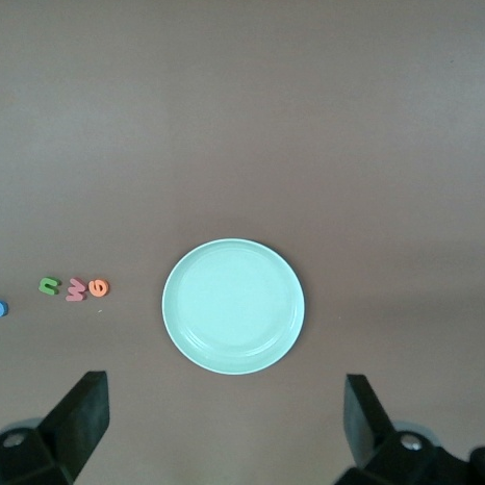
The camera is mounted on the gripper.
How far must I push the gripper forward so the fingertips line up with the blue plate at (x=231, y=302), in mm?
411
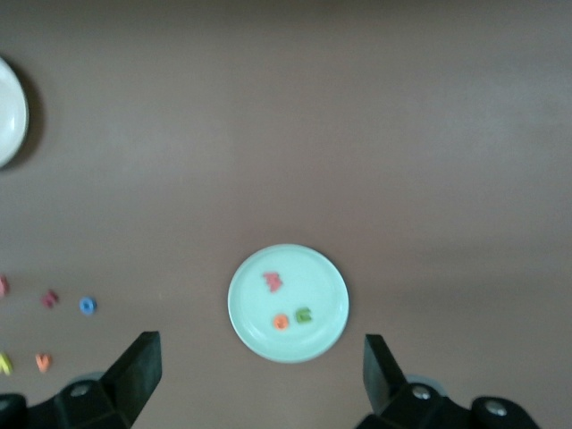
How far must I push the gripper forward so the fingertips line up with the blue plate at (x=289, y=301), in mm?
411
